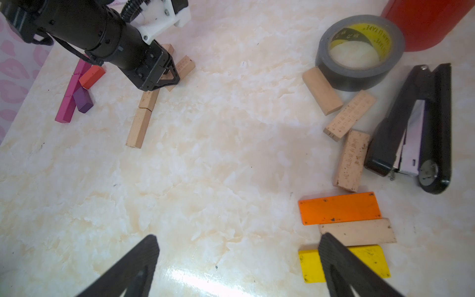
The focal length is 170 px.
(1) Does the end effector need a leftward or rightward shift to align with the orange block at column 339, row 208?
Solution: From the hand's current position, the orange block at column 339, row 208 is to the right.
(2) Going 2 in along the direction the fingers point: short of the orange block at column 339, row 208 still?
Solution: Yes.
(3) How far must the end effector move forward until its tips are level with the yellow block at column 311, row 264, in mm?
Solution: To be level with the yellow block at column 311, row 264, the gripper must still advance 58 mm.
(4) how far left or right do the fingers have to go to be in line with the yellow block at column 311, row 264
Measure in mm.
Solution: The off-center distance of the yellow block at column 311, row 264 from the gripper centerline is 89 mm right.
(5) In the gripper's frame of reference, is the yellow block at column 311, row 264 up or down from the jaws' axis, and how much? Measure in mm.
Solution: In gripper coordinates, the vertical correction needed to align with the yellow block at column 311, row 264 is 116 mm down.
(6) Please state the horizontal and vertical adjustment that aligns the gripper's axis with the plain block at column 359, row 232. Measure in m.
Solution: In the gripper's frame, pointing the fingers straight at the plain block at column 359, row 232 calls for a shift of 0.145 m right and 0.082 m down.
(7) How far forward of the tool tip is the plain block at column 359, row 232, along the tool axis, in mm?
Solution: In the gripper's forward direction, the gap from the tips to the plain block at column 359, row 232 measures 73 mm.
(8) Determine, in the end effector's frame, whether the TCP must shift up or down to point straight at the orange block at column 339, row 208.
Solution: For pointing at the orange block at column 339, row 208, the required vertical shift in gripper coordinates is down.
